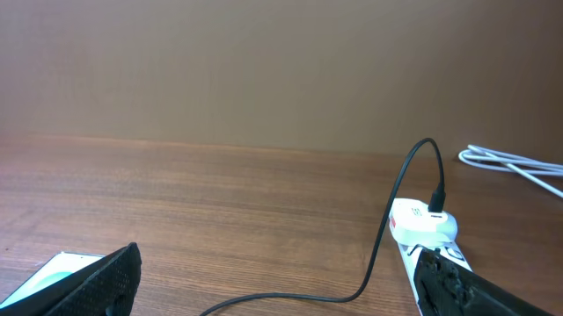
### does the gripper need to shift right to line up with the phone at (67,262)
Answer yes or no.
No

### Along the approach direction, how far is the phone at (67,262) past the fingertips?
171mm

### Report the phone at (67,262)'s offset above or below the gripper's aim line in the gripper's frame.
174mm down

